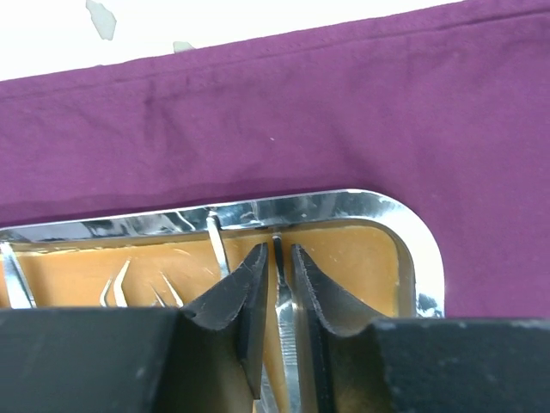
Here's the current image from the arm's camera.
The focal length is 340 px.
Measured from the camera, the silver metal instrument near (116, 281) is 16.2 centimeters away.
